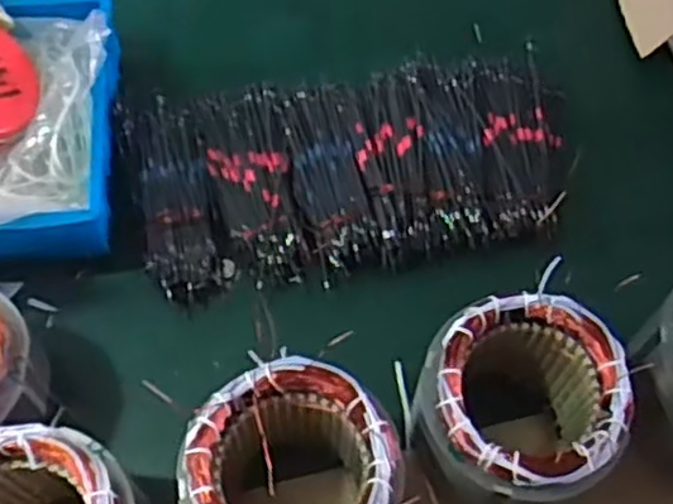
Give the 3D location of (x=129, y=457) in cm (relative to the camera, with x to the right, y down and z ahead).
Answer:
(-17.4, 17.4, 71.7)

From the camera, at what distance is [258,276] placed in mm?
800

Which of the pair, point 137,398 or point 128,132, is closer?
point 137,398

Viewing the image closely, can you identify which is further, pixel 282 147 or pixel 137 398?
pixel 282 147

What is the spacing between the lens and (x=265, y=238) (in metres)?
0.808

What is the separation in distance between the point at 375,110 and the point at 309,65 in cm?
11.4

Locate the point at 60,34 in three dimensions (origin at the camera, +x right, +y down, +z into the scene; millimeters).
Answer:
(-264, -208, 810)

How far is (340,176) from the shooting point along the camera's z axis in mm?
822

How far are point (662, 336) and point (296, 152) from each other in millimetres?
387

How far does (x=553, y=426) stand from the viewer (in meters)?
0.738

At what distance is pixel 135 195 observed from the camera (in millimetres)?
816

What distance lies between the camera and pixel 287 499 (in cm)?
70.5

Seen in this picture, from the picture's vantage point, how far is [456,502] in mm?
708

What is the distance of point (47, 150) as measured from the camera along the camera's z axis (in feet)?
2.521

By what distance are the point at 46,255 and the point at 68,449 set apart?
28.3 cm

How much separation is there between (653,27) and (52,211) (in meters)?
0.683

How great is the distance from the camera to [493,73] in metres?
0.883

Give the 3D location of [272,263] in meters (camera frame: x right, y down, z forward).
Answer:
(-0.060, 0.011, 0.800)

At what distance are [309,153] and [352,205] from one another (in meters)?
0.072

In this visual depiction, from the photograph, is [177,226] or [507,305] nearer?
[507,305]

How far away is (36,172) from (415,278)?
1.201 ft

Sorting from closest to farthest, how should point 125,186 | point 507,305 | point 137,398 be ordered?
point 507,305 < point 137,398 < point 125,186

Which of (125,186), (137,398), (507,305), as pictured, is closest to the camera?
(507,305)
